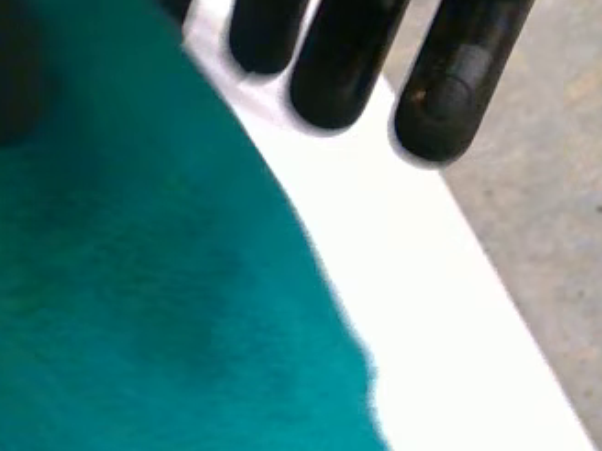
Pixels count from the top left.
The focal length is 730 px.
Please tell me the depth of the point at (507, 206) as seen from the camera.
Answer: The depth of the point at (507, 206) is 67.0 cm.
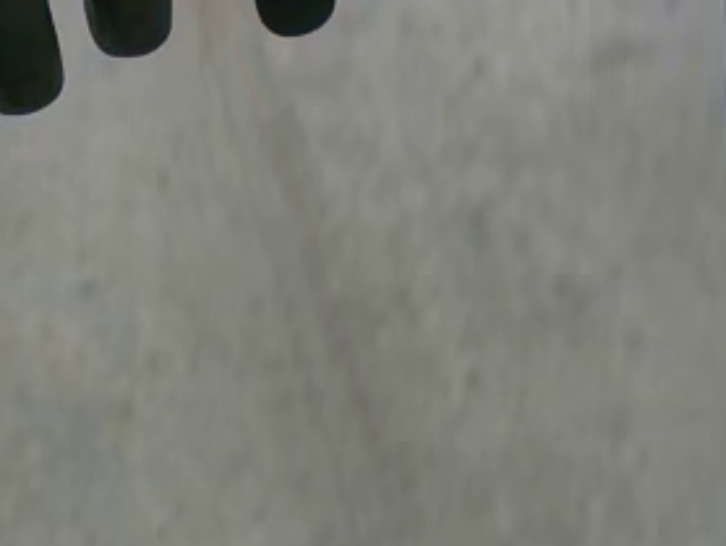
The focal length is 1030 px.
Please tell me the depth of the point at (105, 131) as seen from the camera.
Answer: The depth of the point at (105, 131) is 70.4 cm.
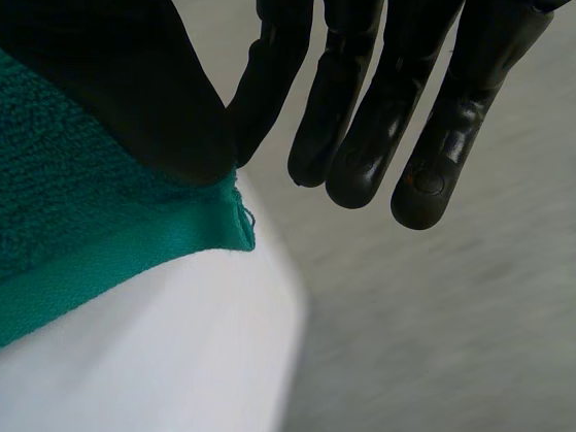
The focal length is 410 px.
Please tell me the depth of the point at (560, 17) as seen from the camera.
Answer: The depth of the point at (560, 17) is 43.7 cm.
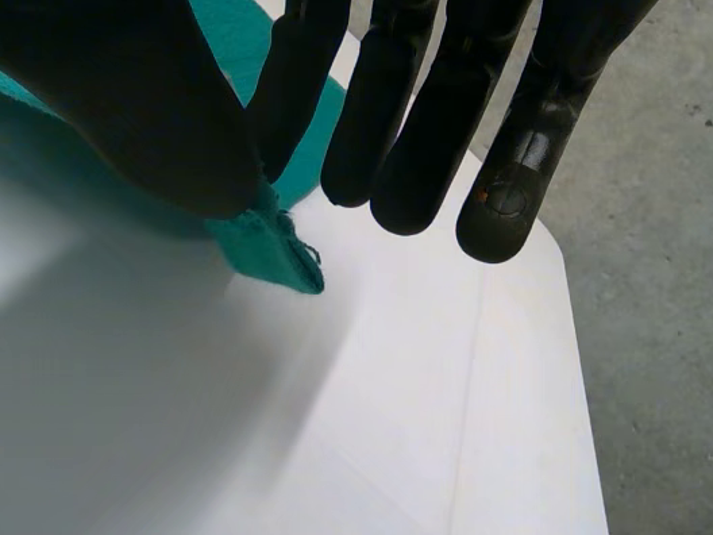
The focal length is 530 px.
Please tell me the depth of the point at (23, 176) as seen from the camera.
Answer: The depth of the point at (23, 176) is 17.4 cm.
